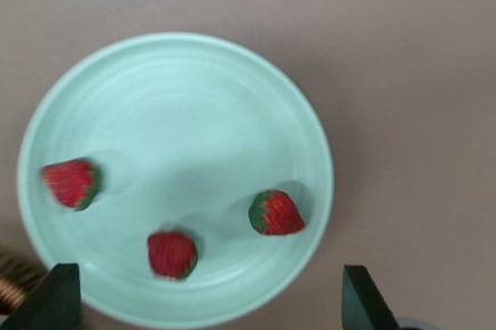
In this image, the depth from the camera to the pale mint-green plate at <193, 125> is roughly 30.1 centimetres.
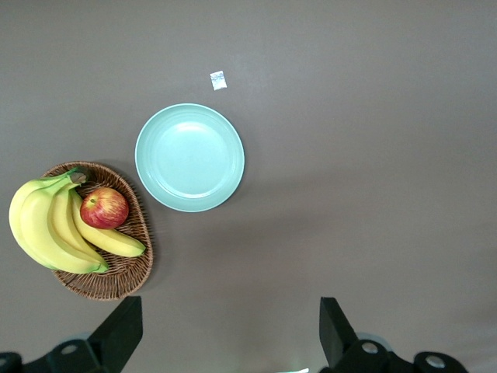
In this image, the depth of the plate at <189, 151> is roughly 56.6 centimetres.
